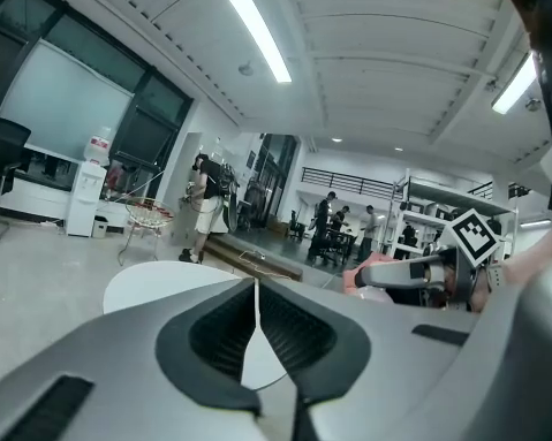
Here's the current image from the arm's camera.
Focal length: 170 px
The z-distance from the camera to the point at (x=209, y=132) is 288.1 centimeters.
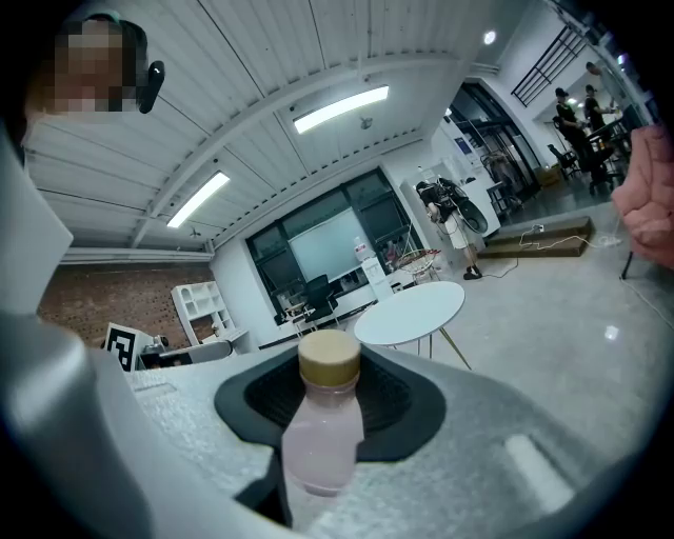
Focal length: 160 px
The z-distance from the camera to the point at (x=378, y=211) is 323.6 centimeters.
